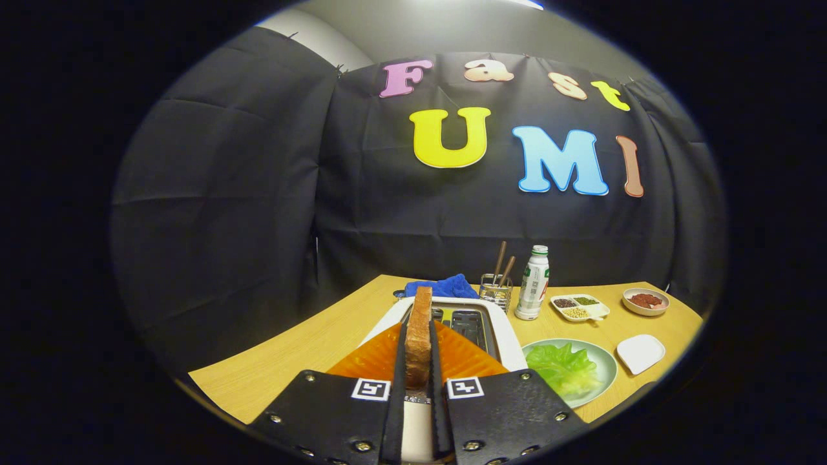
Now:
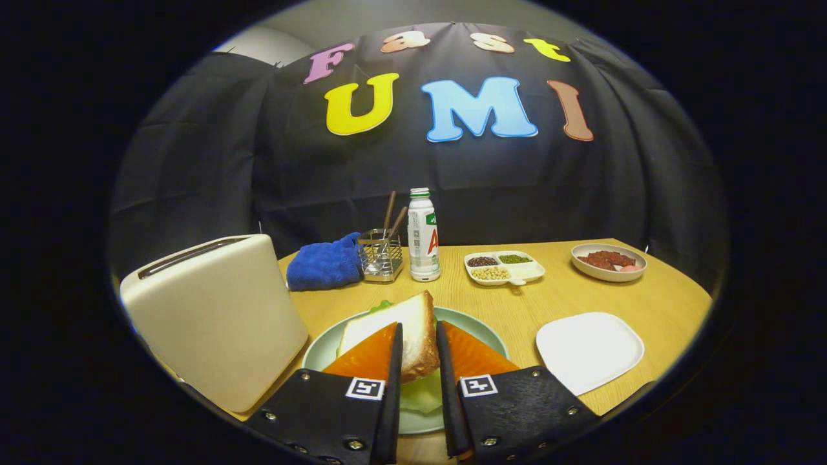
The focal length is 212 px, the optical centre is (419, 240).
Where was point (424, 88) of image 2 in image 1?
[514, 131]
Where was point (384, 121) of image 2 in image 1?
[479, 161]
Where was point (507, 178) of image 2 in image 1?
[580, 230]
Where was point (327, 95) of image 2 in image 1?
[412, 117]
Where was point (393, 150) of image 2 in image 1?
[488, 192]
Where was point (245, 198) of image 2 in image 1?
[306, 212]
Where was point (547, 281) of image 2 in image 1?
[609, 317]
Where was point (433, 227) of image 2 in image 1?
[546, 279]
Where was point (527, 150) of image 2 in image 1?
[598, 206]
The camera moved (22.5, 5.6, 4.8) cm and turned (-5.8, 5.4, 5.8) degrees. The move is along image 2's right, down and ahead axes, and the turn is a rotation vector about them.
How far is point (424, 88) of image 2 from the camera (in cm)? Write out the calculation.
Same point in image 1: (514, 131)
Lens distortion: too large to triangulate
Depth ≈ 53.0 cm
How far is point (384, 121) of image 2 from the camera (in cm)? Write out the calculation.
Same point in image 1: (479, 161)
Lens distortion: too large to triangulate
Depth ≈ 58.6 cm
